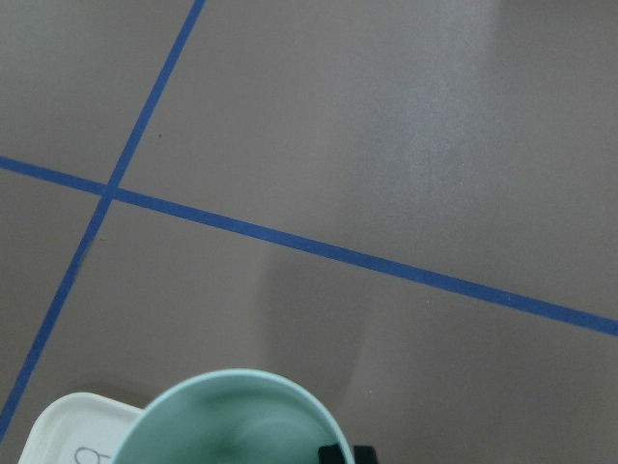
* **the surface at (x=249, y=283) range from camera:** 32.2 centimeters
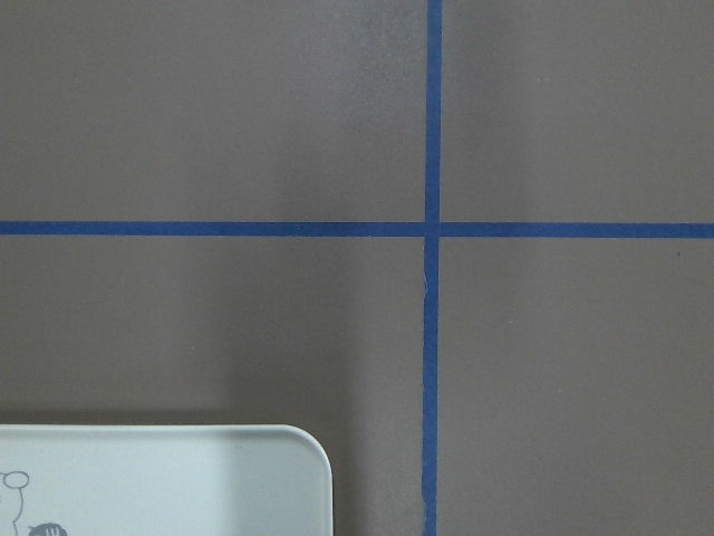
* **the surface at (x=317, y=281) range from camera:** 36.2 centimeters
